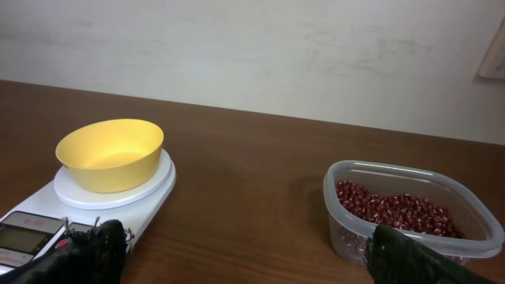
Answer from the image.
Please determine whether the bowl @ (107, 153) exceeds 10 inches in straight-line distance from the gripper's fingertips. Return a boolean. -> True
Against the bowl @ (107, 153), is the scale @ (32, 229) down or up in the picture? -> Down.
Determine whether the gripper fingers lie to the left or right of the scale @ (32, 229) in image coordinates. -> Right.
